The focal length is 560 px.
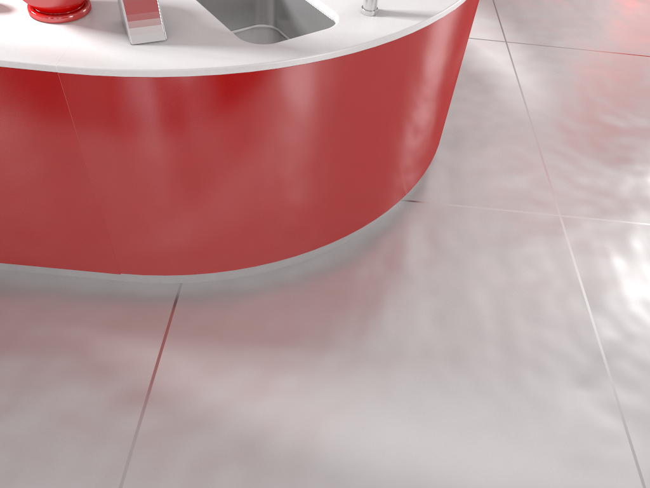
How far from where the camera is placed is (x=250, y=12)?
6.09 ft

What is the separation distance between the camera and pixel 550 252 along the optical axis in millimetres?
2266

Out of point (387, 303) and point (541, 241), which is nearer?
point (387, 303)

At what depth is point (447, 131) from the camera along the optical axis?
2766 millimetres

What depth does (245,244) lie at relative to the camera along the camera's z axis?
1.88m

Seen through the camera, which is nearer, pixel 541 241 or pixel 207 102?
pixel 207 102

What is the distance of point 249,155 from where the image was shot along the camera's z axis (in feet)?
5.29

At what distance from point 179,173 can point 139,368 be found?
65 centimetres

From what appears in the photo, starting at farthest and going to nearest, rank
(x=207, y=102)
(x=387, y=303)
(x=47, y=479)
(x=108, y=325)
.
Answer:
(x=387, y=303) → (x=108, y=325) → (x=47, y=479) → (x=207, y=102)

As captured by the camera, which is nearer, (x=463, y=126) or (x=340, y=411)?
(x=340, y=411)

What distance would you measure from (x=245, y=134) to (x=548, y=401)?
1.27 metres

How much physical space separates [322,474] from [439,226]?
3.69ft

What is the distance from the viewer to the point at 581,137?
2814 mm

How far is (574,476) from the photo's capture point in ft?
5.45

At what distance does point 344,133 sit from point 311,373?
77 centimetres

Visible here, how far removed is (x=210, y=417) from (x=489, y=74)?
2432mm

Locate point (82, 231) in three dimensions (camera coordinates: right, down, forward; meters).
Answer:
(-0.76, -0.04, 1.77)

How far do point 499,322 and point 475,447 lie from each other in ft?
1.61

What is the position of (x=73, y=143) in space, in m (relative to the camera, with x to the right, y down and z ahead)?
(-0.67, -0.27, 1.51)

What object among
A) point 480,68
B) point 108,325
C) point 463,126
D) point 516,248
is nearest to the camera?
point 108,325

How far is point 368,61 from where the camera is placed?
1.57 metres

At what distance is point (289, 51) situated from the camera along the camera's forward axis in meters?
1.46

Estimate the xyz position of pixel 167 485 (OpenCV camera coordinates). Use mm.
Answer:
(-435, 669, 1559)
